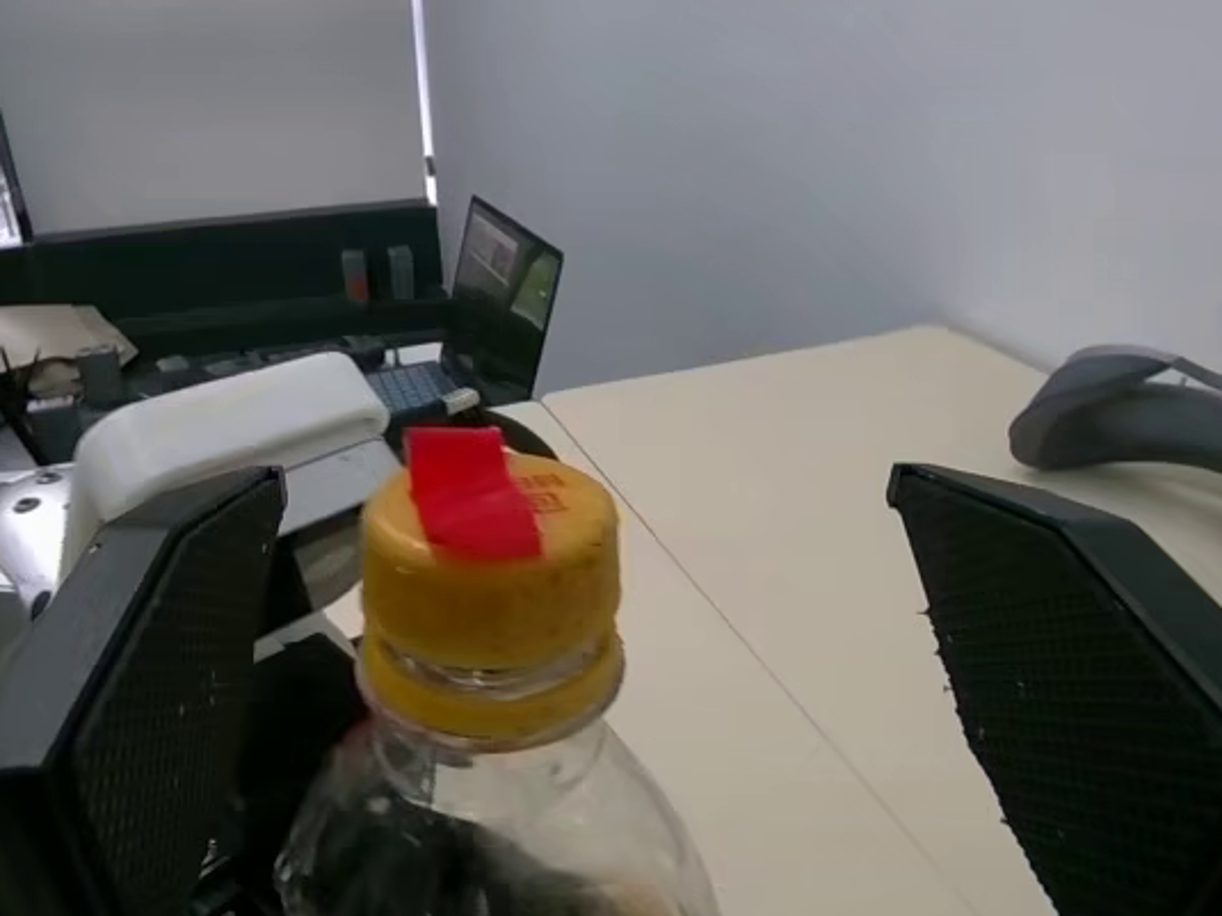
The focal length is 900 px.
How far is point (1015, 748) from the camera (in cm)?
8.0
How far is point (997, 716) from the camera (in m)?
0.083
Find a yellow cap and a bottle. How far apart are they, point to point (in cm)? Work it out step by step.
Yellow cap: at (451, 613), depth: about 8.8 cm
Bottle: at (480, 821), depth: about 10.1 cm
Gap across the image: about 2.6 cm
Depth gap = 10.1 - 8.8 = 1.3 cm
Distance = sqrt(gap across the image^2 + depth gap^2) = sqrt(2.6^2 + 1.3^2) = 2.9 cm
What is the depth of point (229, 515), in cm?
8.5
